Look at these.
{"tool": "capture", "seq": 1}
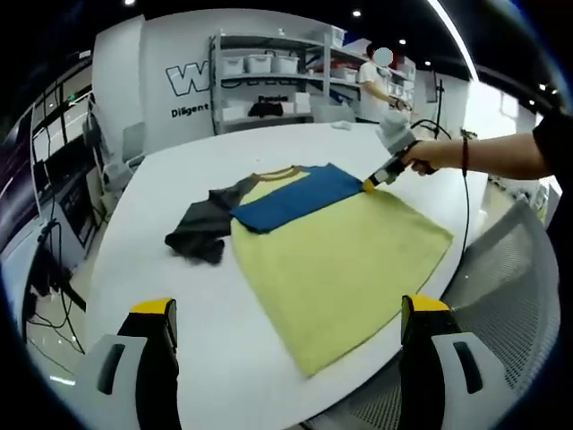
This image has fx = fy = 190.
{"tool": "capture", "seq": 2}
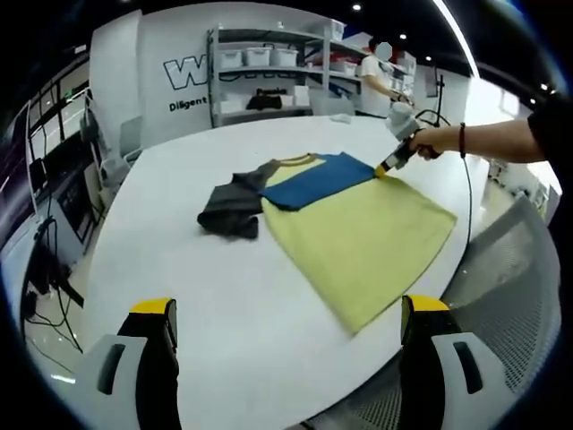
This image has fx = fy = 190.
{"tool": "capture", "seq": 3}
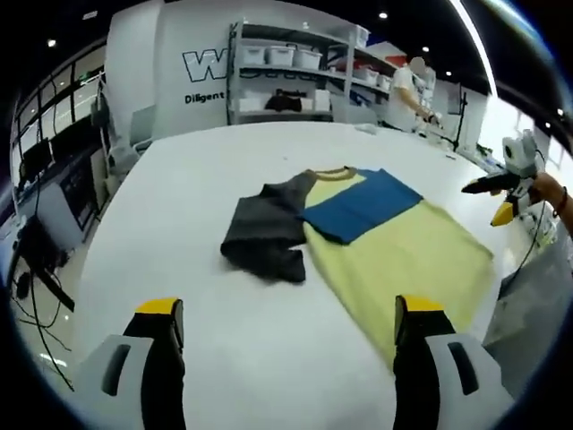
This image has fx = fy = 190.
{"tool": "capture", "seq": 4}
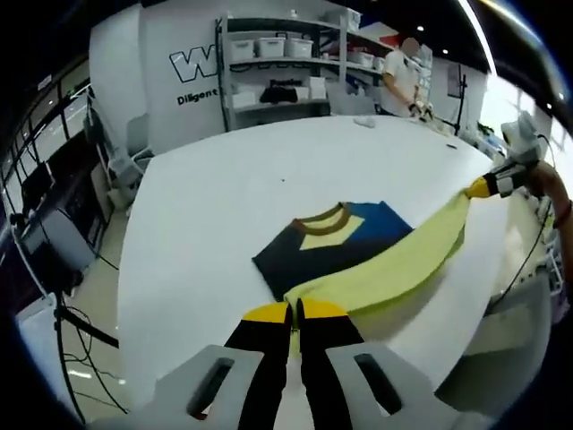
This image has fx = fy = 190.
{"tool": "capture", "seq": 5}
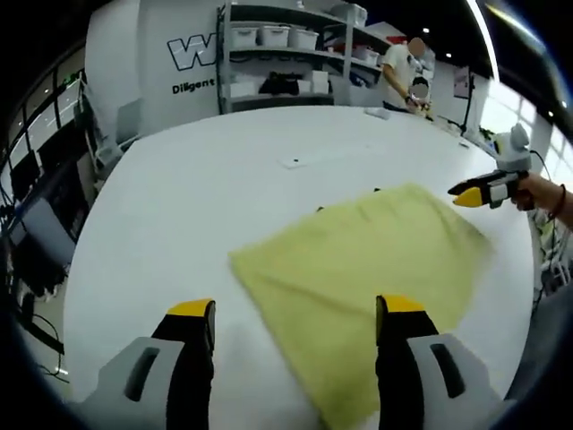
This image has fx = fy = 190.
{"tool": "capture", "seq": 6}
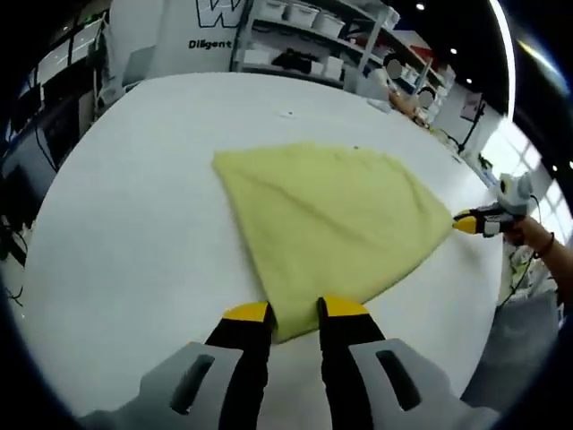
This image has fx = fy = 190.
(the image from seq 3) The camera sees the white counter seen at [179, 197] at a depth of 33.0 cm.
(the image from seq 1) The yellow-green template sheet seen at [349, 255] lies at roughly 26.5 cm from the camera.
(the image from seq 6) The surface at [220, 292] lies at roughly 12.1 cm from the camera.
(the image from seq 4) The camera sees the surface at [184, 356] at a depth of 12.6 cm.
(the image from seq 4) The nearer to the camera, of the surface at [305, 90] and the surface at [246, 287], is the surface at [246, 287].
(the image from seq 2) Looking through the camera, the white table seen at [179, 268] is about 22.7 cm away.
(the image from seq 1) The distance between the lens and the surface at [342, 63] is 261.9 cm.
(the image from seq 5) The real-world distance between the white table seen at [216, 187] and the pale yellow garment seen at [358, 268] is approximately 24.8 cm.
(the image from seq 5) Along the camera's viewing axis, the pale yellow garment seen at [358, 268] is 18.4 cm out.
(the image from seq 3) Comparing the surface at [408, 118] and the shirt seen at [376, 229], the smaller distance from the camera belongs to the shirt seen at [376, 229].
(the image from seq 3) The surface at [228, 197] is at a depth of 33.9 cm.
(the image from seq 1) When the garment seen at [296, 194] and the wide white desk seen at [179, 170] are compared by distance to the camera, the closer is the garment.
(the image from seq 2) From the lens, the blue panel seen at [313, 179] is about 41.6 cm away.
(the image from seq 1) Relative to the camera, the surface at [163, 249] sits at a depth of 26.9 cm.
